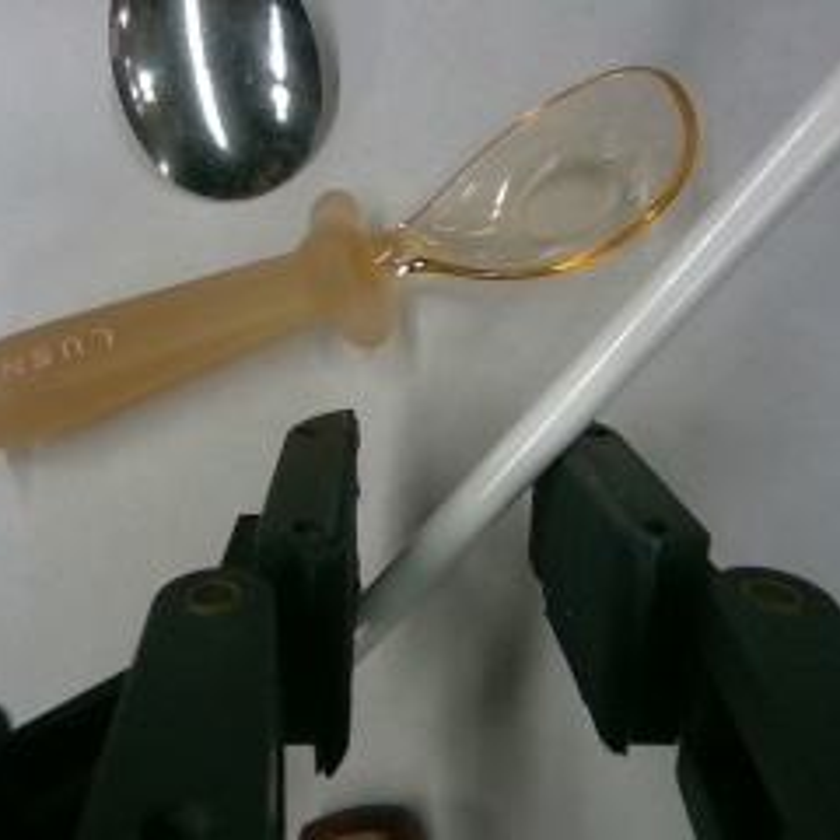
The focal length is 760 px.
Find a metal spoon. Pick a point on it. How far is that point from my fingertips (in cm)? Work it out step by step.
Where the fingertips would meet: at (449, 471), depth: about 11.4 cm
Metal spoon: at (218, 75), depth: about 13.4 cm
Forward = object depth - fingertip depth = 13.4 - 11.4 = 2.0 cm
Right of the fingertips: about -3.9 cm
Down from the fingertips: about -6.9 cm
Distance = sqrt(forward^2 + right^2 + down^2) = sqrt(2.0^2 + (-3.9)^2 + (-6.9)^2) = 8.2 cm
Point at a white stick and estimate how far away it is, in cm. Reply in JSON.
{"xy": [733, 239], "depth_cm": 7.7}
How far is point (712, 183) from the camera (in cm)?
12.0
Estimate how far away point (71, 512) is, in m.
0.14
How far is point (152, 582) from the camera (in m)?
0.13
